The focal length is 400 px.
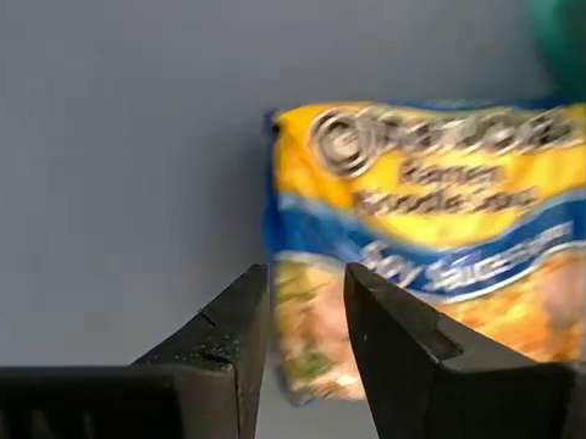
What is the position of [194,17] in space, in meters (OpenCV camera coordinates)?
(-0.034, -0.069, 0.134)

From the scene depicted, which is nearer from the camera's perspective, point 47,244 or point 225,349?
point 225,349

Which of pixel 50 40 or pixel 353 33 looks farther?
pixel 353 33

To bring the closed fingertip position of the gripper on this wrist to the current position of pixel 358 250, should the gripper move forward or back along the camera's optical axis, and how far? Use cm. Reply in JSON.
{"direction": "forward", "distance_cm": 2.0}

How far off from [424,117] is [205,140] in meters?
0.07

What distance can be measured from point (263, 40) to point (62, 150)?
79mm

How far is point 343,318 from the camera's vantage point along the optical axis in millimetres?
131

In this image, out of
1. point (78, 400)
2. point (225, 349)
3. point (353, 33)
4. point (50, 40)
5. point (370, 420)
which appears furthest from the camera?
point (370, 420)

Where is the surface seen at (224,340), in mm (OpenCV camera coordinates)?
(-11, 20, 65)

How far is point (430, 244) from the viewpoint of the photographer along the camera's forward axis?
13.3 cm

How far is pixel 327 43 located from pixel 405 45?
0.03 meters

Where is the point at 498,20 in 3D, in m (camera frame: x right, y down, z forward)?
(0.080, -0.078, 0.157)

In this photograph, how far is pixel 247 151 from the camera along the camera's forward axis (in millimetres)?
144

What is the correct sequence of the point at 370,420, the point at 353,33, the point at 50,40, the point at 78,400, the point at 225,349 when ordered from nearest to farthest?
the point at 78,400 → the point at 225,349 → the point at 50,40 → the point at 353,33 → the point at 370,420

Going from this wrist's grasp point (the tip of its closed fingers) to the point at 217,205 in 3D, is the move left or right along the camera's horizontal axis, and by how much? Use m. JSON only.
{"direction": "left", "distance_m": 0.034}

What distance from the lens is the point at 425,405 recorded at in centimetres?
6.5

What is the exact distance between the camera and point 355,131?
124 millimetres

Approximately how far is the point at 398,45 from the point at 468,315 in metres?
0.10

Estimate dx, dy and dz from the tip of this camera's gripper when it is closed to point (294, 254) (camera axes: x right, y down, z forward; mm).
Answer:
(-6, -7, 17)

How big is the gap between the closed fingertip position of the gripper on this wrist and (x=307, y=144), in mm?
43

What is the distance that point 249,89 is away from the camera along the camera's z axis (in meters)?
0.14

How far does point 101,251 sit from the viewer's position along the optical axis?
0.14 meters

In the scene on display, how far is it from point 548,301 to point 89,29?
0.604 ft

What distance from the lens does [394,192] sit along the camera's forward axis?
129mm

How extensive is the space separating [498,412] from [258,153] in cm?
11.4

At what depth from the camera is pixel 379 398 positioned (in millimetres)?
85
